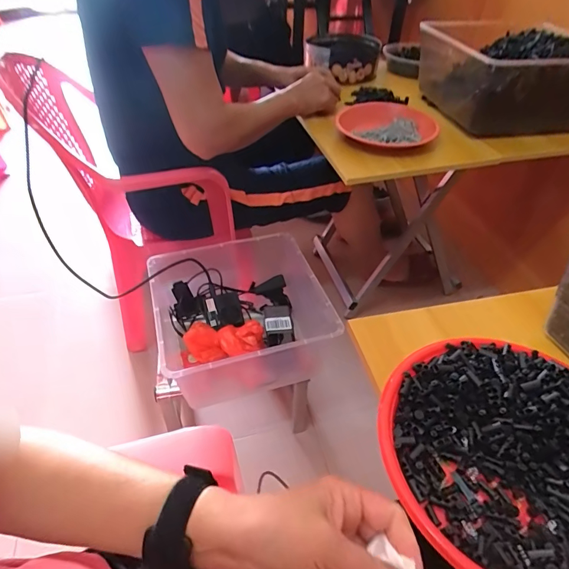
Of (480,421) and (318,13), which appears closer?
(480,421)

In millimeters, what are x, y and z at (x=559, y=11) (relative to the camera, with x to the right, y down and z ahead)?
(837, -831, 1264)

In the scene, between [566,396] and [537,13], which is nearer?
[566,396]

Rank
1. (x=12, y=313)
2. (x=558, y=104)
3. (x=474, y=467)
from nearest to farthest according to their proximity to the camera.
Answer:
(x=474, y=467), (x=558, y=104), (x=12, y=313)

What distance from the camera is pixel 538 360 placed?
42.9 cm

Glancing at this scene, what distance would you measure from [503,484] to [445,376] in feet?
0.330

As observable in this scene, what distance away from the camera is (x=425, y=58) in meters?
1.001

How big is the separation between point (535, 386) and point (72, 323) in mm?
1230

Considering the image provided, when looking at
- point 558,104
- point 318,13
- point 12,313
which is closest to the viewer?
point 558,104

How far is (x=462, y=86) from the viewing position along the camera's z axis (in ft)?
2.770

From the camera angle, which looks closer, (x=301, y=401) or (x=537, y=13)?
(x=301, y=401)

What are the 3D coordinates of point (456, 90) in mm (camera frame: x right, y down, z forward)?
(363, -411, 877)

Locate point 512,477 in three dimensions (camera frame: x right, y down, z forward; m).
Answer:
(0.198, 0.168, 0.361)

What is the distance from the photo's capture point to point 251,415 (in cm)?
99.6

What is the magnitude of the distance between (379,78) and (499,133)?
0.449 metres

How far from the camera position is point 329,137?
879mm

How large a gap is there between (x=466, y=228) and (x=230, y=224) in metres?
0.757

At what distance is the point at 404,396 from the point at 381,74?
1039 mm

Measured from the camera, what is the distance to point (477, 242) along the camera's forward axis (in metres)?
1.277

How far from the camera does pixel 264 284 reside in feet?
3.065

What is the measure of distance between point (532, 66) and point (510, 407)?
658 mm

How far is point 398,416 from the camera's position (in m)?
0.395

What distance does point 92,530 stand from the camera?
287 millimetres
